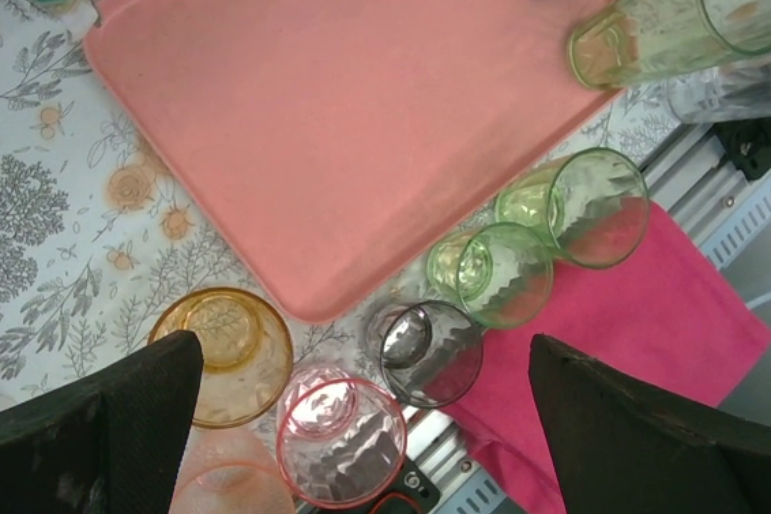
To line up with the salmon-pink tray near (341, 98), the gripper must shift left.
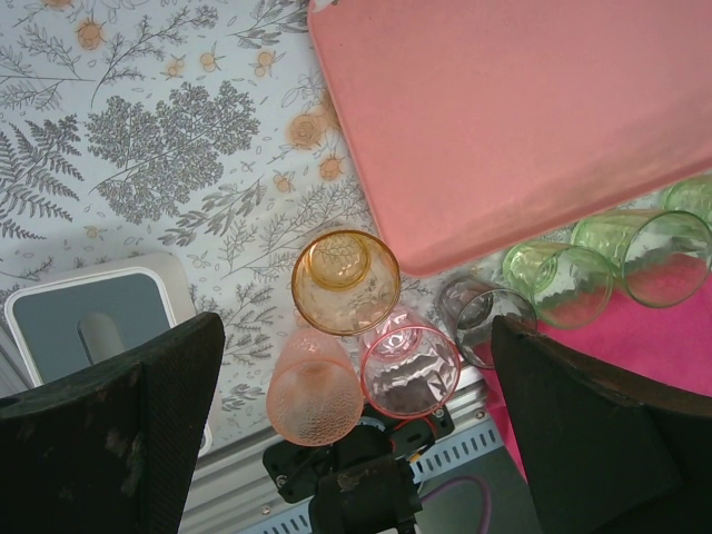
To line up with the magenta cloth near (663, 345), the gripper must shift right.
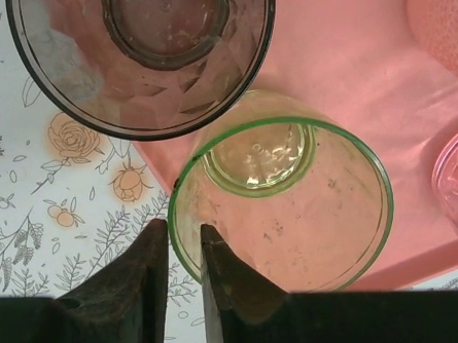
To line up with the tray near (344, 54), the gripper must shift right.
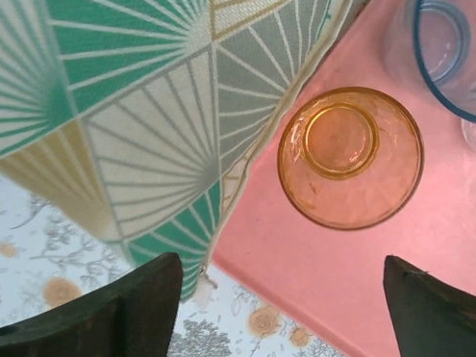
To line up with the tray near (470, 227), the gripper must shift right.
